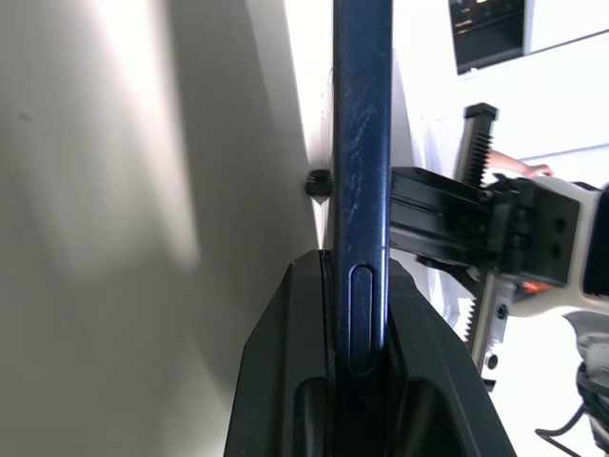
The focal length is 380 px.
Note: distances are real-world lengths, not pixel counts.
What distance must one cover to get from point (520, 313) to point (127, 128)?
152mm

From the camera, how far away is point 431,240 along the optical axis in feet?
0.450

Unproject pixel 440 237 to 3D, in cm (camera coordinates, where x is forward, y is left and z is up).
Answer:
(13.8, -5.0, -0.3)

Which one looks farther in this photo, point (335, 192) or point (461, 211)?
point (461, 211)

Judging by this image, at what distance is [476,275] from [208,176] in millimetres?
107

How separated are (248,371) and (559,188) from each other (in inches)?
5.43

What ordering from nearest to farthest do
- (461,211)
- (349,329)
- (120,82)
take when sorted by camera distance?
(349,329) < (120,82) < (461,211)

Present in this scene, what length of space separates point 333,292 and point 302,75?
11.5cm

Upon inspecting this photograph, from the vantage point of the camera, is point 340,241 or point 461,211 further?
point 461,211

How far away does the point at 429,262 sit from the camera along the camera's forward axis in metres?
0.156

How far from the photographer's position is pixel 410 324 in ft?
0.221

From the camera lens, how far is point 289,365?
0.059 meters

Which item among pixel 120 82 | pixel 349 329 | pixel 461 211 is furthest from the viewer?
pixel 461 211

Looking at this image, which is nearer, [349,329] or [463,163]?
[349,329]

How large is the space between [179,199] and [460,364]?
70 mm

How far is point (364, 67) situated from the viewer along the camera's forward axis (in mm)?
62

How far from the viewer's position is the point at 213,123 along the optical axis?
10.4 cm

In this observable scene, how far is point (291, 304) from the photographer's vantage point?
0.232 ft

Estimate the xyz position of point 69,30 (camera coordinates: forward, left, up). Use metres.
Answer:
(0.075, 0.047, 0.040)

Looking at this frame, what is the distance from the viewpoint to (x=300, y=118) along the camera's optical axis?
0.482ft

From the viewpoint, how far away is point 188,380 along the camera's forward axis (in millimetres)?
86

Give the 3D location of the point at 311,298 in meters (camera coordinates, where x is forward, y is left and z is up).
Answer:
(0.072, -0.001, -0.013)
